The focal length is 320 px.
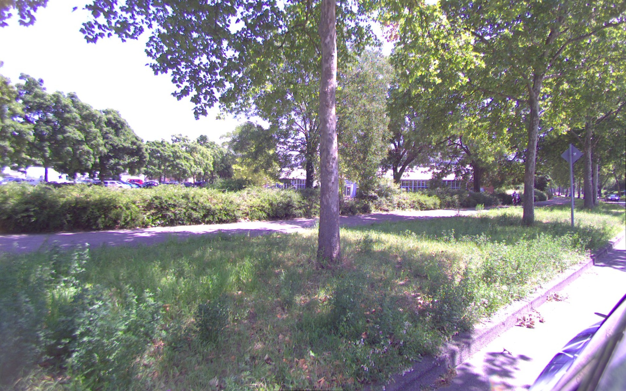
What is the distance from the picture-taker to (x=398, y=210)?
65.6 feet

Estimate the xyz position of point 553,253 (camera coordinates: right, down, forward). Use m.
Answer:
(4.73, 1.15, 6.27)

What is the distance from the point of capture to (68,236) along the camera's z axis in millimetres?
8611

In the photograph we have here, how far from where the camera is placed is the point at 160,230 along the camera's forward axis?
9.88 meters

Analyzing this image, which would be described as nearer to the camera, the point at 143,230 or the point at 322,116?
the point at 322,116

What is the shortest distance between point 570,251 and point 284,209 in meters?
9.84

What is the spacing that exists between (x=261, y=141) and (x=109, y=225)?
29.4ft

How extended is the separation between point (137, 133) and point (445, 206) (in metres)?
35.3

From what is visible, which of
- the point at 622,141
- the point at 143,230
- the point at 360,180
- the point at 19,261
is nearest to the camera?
the point at 19,261

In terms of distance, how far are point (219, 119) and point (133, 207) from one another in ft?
13.0

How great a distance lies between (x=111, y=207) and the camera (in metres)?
10.1

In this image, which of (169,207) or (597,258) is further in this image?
(169,207)

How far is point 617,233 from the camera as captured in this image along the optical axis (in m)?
11.3

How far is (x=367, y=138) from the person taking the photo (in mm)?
16812

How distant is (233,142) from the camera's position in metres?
20.5

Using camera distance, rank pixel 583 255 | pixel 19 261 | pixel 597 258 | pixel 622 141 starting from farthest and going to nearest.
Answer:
pixel 622 141 > pixel 597 258 > pixel 583 255 > pixel 19 261

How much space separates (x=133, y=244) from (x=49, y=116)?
112ft

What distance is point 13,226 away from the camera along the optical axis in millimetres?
8820

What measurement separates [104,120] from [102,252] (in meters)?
31.7

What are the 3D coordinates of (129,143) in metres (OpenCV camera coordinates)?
(-20.83, -5.44, 37.69)

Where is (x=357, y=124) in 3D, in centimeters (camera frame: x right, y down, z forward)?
(253, -334, 1669)

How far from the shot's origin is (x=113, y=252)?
6.09m

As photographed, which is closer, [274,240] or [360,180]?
[274,240]
